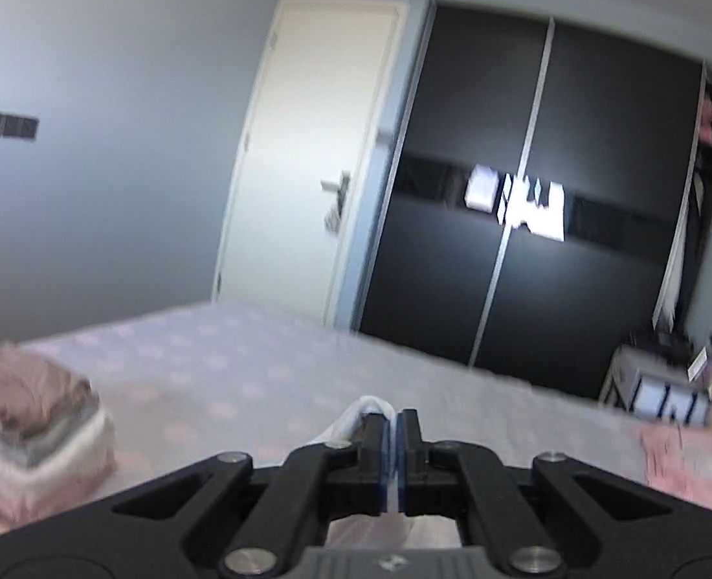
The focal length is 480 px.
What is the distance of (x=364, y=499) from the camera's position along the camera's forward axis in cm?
8.9

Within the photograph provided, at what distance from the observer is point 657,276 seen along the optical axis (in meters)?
2.163

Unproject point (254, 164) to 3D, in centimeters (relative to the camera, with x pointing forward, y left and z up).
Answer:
(286.5, 63.0, 76.0)

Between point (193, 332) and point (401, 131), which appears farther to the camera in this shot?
point (401, 131)

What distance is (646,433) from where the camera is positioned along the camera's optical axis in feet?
4.120

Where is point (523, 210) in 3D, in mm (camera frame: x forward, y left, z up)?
(2399, -866, 418)

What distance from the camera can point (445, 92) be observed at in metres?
2.484

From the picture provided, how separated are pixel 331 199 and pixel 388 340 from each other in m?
0.856

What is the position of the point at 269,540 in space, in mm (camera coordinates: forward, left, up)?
(62, 13, -35)

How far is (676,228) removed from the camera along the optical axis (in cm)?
211.2

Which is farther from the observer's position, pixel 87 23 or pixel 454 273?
pixel 454 273

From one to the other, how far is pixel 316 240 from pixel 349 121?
705 millimetres

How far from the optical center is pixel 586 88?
7.238 feet

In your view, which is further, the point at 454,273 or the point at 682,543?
the point at 454,273

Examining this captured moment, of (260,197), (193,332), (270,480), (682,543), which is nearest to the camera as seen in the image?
(682,543)

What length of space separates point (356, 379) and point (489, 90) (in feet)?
5.992

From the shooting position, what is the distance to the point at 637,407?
5.164 feet

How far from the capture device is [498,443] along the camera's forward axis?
1.113 meters

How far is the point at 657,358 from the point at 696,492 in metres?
1.220

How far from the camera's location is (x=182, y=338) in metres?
1.359

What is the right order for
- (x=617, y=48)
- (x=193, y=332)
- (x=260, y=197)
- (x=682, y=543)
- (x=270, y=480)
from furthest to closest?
(x=260, y=197)
(x=617, y=48)
(x=193, y=332)
(x=270, y=480)
(x=682, y=543)

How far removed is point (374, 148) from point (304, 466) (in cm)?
264.9

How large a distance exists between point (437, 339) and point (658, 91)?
1.847 m
